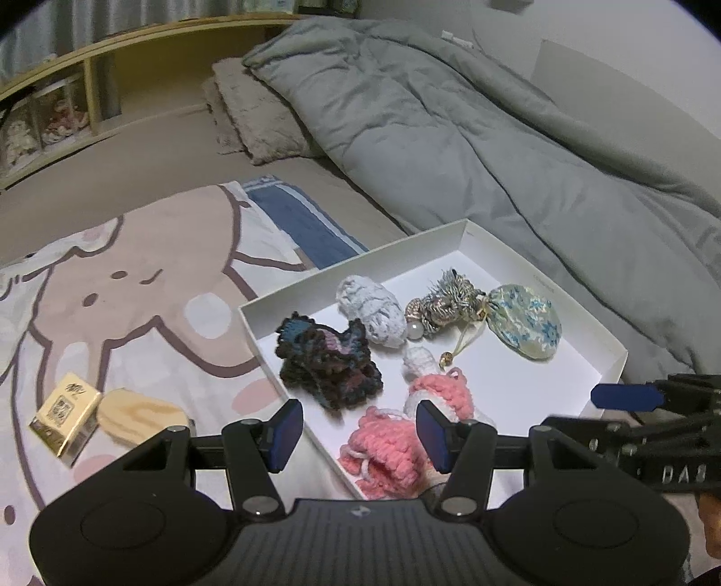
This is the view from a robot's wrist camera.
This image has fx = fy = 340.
1. How far from the camera would you say the dark crocheted flower near (326, 358) is? Tell me briefly.
Somewhere near 235 mm.
2. How far apart, point to point, are the round blue-flowered fabric pouch near (525, 320) and the shallow white cardboard box near (455, 232)? Tell me briefly.
Around 155 mm.
3. What distance separates the cartoon-print blanket near (112, 288) from the camera? Tell me briefly.
About 320 mm.
